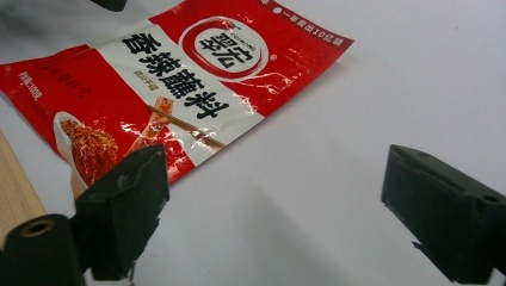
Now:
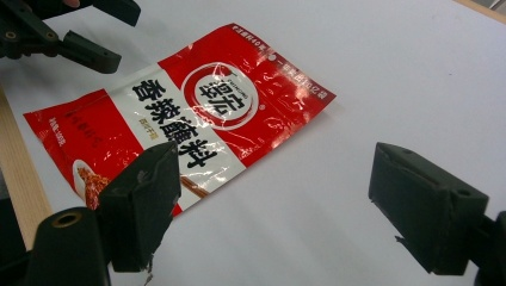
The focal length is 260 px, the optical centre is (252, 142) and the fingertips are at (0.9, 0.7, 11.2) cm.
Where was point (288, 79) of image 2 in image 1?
[297, 30]
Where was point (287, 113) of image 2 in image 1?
[301, 63]
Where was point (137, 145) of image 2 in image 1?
[135, 96]
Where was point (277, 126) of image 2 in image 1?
[291, 76]
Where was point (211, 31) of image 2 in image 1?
out of view
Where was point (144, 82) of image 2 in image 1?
[136, 36]
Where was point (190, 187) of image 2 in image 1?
[202, 139]
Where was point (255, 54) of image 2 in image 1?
[259, 7]
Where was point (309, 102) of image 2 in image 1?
[324, 50]
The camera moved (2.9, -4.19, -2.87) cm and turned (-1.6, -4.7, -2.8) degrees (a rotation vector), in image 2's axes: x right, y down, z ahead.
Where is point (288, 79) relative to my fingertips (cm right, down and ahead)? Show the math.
Match in image 1: (297, 30)
Lens distortion: small
Without the rotation = (297, 30) rotated by (1.6, 4.7, 2.8) degrees = (326, 22)
Disparity in y = 22 − 79 = -57 px
Pixels from centre = 22 − 142 = -120 px
Depth = (focal length × move down − pixels from centre × move ahead) / disparity = (260 × (-4.19) − (-120) × (-2.87)) / (-57) = (-1089.4 − 344.4) / (-57) = -1433.8 / (-57) = 25.2 cm
Right of the camera = (x − centre x) × depth / focal length = (288 − 252) × 25.2 / 260 = 3.5 cm
Down from the camera = (y − centre y) × depth / focal length = (79 − 142) × 25.2 / 260 = -6.1 cm
Offset = (right, down, depth) − fingertips = (3.5, -6.1, 25.2) − (0.9, 0.7, 11.2) = (2.6, -6.8, 14.0) cm
If I closed now, would that point be between the fingertips? no
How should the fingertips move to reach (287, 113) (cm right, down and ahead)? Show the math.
Match in image 1: (301, 63)
Lens distortion: small
Without the rotation = (301, 63) rotated by (1.6, 4.7, 2.8) degrees = (328, 56)
Disparity in y = 56 − 113 = -57 px
Pixels from centre = 56 − 142 = -86 px
Depth = (focal length × move down − pixels from centre × move ahead) / disparity = (260 × (-4.19) − (-86) × (-2.87)) / (-57) = (-1089.4 − 246.82) / (-57) = -1336.22 / (-57) = 23.4 cm
Right of the camera = (x − centre x) × depth / focal length = (287 − 252) × 23.4 / 260 = 3.1 cm
Down from the camera = (y − centre y) × depth / focal length = (113 − 142) × 23.4 / 260 = -2.6 cm
Offset = (right, down, depth) − fingertips = (3.1, -2.6, 23.4) − (0.9, 0.7, 11.2) = (2.2, -3.3, 12.2) cm
If I closed now, would that point be between the fingertips? no
